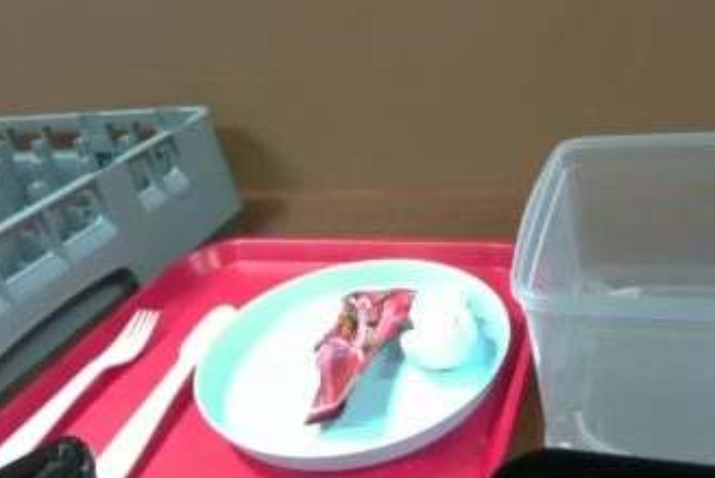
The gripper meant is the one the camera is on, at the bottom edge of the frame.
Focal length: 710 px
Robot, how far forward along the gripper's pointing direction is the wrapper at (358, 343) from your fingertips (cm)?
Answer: 28.5 cm
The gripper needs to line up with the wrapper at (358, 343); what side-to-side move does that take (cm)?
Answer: Left 4.9 cm
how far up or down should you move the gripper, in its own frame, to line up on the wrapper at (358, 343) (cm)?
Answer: Down 17.8 cm
